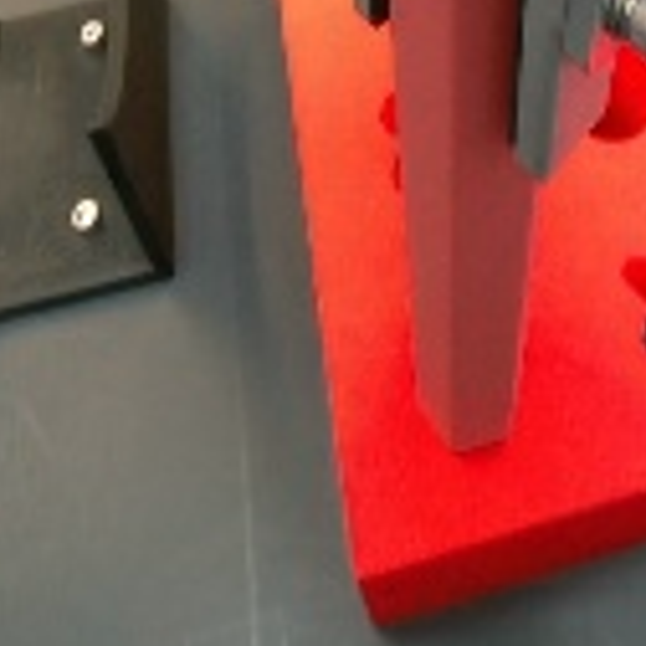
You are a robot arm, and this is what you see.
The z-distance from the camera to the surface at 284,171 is 0.339 m.
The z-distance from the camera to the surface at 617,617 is 0.259 m.
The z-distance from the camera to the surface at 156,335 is 0.321 m.
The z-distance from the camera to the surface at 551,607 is 0.264 m.
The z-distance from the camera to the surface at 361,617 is 0.273 m.
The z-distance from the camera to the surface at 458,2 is 0.117 m.
